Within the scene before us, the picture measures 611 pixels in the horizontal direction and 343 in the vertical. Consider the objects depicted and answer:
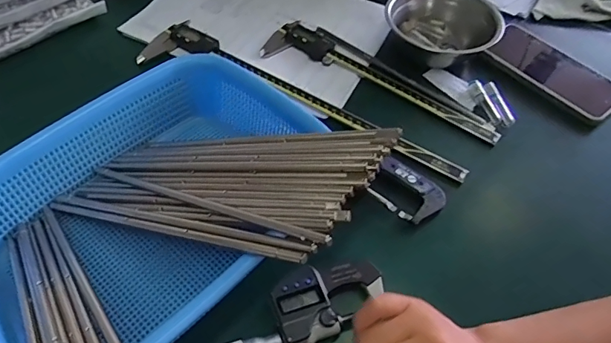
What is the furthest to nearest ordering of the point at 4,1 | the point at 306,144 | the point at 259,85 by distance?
the point at 4,1, the point at 259,85, the point at 306,144

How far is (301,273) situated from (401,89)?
0.251 metres

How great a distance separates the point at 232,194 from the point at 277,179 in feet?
0.123

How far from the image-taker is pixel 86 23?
0.569m

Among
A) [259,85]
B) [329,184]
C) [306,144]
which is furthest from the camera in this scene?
[259,85]

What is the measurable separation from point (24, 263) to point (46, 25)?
31.7cm

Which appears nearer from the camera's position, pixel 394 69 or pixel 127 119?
pixel 127 119

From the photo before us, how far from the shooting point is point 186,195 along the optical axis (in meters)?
0.367

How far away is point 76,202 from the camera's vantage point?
38.8 centimetres

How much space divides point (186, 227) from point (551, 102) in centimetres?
41.0

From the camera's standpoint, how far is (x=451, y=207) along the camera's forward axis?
0.575 meters

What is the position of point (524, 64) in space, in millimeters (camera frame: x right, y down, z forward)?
(252, -125, 553)

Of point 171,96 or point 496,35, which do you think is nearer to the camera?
point 171,96

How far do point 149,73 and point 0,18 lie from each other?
0.702 ft

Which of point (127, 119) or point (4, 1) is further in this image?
point (4, 1)

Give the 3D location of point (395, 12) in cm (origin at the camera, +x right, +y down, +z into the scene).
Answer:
(10.1, -18.1, 52.5)

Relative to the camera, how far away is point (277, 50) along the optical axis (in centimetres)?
54.6

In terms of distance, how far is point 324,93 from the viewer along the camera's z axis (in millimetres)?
512

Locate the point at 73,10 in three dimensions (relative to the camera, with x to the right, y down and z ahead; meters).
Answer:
(-0.288, -0.200, 0.537)

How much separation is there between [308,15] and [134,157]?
11.71 inches

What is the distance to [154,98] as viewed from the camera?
433 millimetres

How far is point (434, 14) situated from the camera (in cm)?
56.9

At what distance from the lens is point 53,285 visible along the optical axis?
1.054 feet
